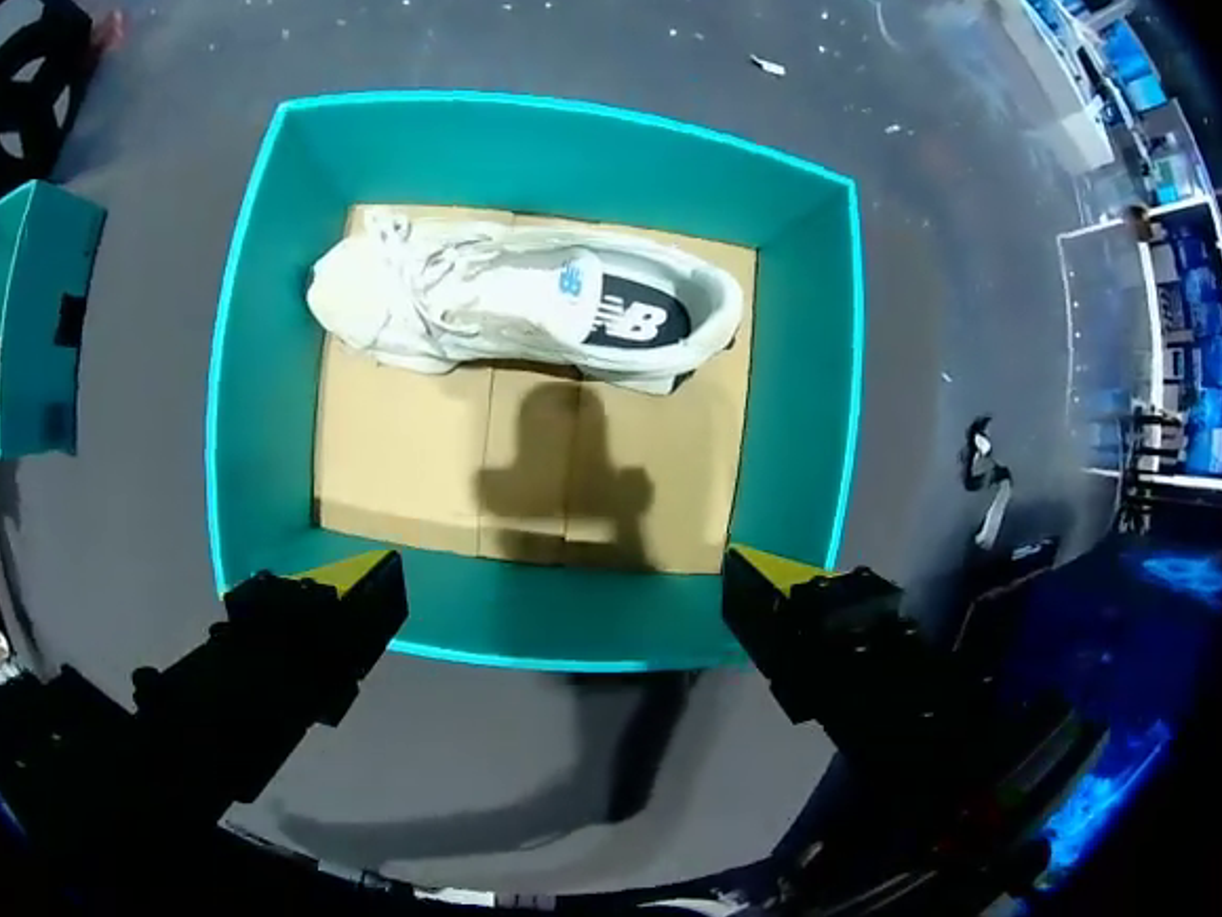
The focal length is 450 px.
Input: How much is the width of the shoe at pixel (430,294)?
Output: 3.0 inches
